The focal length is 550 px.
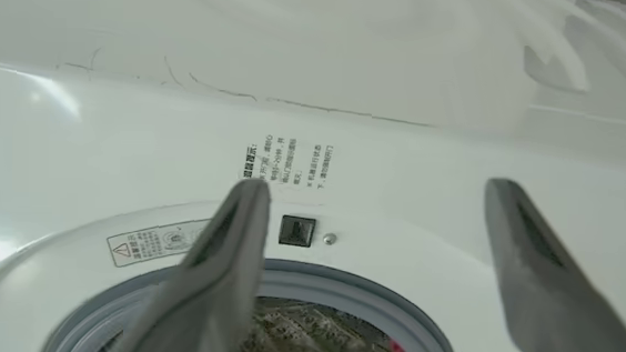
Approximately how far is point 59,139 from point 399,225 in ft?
0.65

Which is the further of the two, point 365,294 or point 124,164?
point 365,294

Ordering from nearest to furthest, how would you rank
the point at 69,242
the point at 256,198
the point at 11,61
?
1. the point at 256,198
2. the point at 11,61
3. the point at 69,242

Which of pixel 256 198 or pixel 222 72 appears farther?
pixel 222 72

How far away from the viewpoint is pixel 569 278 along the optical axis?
0.271 ft

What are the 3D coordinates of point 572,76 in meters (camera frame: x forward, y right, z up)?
(0.436, 0.215, 0.084)

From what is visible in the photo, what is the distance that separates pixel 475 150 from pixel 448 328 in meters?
0.18

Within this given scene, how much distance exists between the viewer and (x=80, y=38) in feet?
1.03

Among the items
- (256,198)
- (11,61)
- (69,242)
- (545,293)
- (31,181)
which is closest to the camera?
(545,293)

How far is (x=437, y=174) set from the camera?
1.045 ft

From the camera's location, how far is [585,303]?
78mm

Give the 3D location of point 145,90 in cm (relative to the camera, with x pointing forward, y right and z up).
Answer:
(29.0, -8.5, 4.4)

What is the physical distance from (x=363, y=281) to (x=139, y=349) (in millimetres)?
332

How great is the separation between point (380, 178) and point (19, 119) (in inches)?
7.66

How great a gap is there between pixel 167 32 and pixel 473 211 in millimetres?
218

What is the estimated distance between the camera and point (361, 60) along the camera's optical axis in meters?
0.37

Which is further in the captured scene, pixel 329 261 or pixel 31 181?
pixel 329 261

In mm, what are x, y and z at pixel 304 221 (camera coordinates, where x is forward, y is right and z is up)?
(362, -5, -29)

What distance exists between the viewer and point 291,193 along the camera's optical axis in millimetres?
326

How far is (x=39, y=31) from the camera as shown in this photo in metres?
0.31

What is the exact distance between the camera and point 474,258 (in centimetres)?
35.6

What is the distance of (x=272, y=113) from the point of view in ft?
0.97

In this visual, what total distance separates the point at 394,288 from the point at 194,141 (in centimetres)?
18.7
